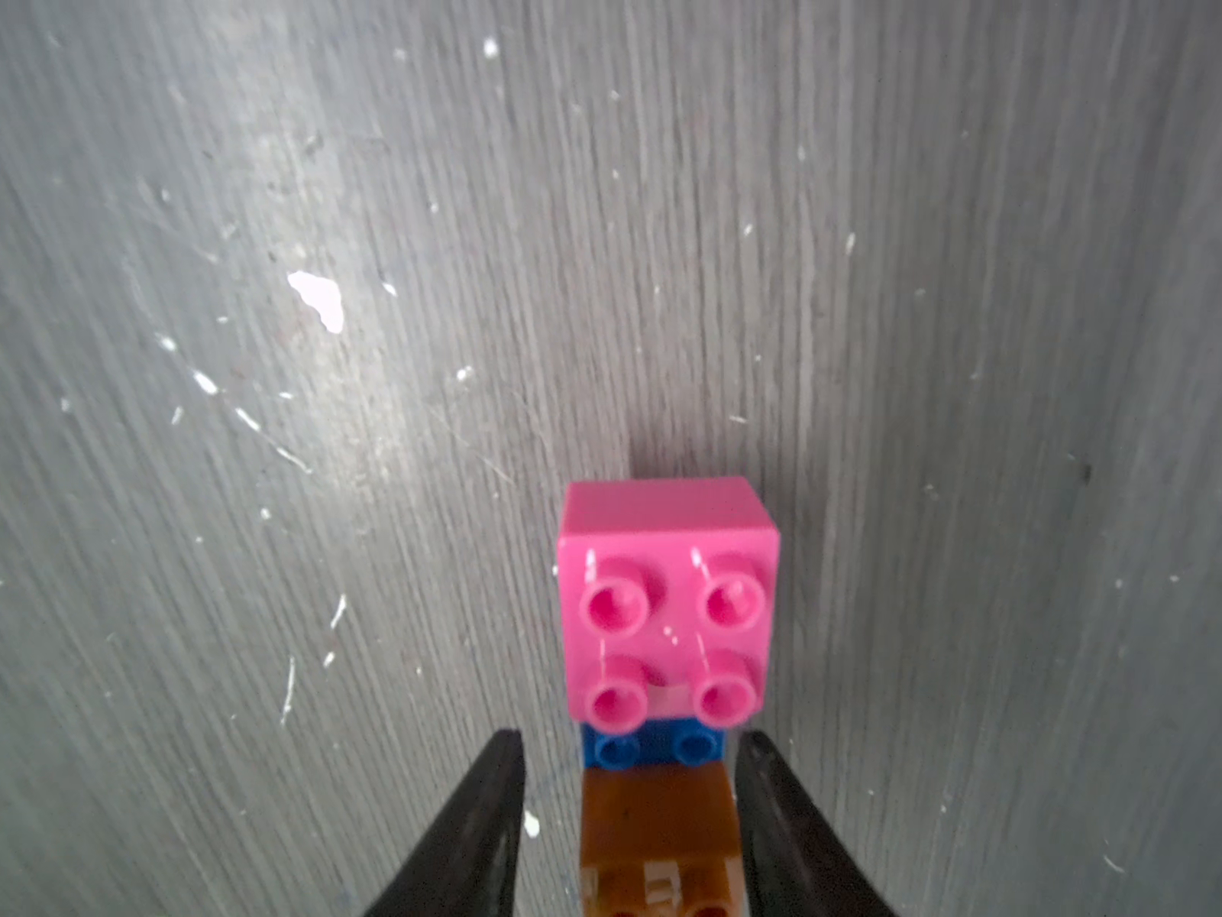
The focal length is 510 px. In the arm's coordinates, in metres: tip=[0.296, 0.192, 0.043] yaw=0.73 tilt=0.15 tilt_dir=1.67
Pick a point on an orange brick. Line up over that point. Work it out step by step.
Orange brick: pixel (655, 833)
Spot straight below the gripper: (652, 748)
Error right in the image ≈ 0.000 m
Error up in the image ≈ -0.008 m
Image right, in the arm's axes = (cos(yaw), sin(yaw)) = (cos(0.73), sin(0.73)) = (0.745, 0.667)
Image up, in the arm's axes = (-sin(yaw), cos(yaw)) = (-0.667, 0.745)
Move = error right · image right + error up · image up = 0.000 · (0.745, 0.667) + (-0.008) · (-0.667, 0.745) = (0.005, -0.006) m
New position = tip + move = (0.296, 0.192) + (0.005, -0.006) = (0.301, 0.186) m
Length of the move = √(0.005² + (-0.006)²) = 0.008 m
Already lined up (within 0.02 m)? 0.008 < 0.02, so yes
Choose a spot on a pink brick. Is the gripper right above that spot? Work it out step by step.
Pink brick: pixel (667, 604)
Spot straight below the gripper: (652, 748)
Error right in the image ≈ 0.001 m
Error up in the image ≈ 0.037 m
Image right, in the arm's axes = (cos(yaw), sin(yaw)) = (cos(0.73), sin(0.73)) = (0.745, 0.667)
Image up, in the arm's axes = (-sin(yaw), cos(yaw)) = (-0.667, 0.745)
Move = error right · image right + error up · image up = 0.001 · (0.745, 0.667) + 0.037 · (-0.667, 0.745) = (-0.024, 0.028) m
New position = tip + move = (0.296, 0.192) + (-0.024, 0.028) = (0.272, 0.220) m
Length of the move = √((-0.024)² + 0.028²) = 0.037 m
Lined up (within 0.02 m)? 0.037 ≥ 0.02, so no
